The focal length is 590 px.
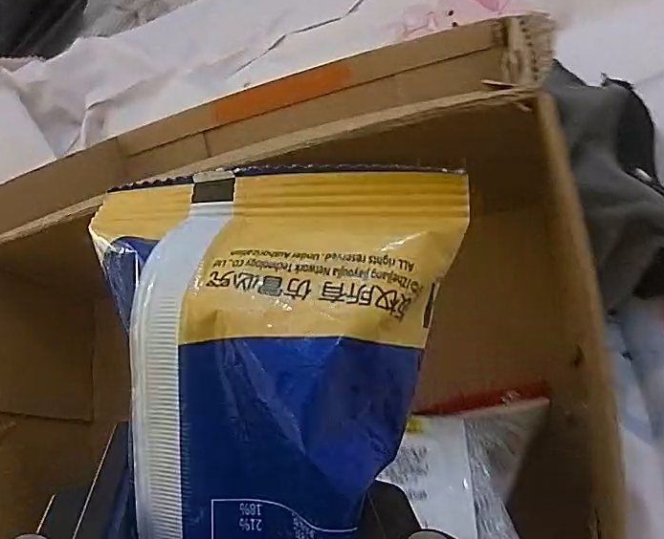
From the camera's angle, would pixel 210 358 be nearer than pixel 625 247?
Yes

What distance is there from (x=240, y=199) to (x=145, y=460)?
0.142 ft

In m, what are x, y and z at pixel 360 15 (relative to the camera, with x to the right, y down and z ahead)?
(0.037, -0.262, 0.575)

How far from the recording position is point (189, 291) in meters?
0.083

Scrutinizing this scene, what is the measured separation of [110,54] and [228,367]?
0.691m

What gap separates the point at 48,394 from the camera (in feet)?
0.982

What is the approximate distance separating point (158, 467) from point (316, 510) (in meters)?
0.024

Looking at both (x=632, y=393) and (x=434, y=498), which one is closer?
(x=434, y=498)

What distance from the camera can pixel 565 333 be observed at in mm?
255

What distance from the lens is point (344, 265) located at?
0.276ft

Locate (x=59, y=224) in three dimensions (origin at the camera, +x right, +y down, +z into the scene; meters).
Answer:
(-0.121, -0.021, 0.243)

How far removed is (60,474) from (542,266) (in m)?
0.279

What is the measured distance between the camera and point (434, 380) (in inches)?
10.67

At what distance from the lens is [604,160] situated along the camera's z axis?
0.915ft

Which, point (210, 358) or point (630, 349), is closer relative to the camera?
point (210, 358)

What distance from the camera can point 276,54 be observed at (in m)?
0.586

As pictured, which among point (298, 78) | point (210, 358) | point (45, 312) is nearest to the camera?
point (210, 358)

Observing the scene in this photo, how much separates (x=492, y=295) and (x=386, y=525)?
19.9cm

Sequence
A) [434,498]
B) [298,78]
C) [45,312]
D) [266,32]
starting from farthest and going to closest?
[266,32] → [298,78] → [45,312] → [434,498]

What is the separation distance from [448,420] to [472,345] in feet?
0.161

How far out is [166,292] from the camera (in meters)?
0.083

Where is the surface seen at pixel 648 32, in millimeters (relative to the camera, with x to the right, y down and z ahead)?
(247, -177, 376)

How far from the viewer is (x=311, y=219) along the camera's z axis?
8.9 centimetres
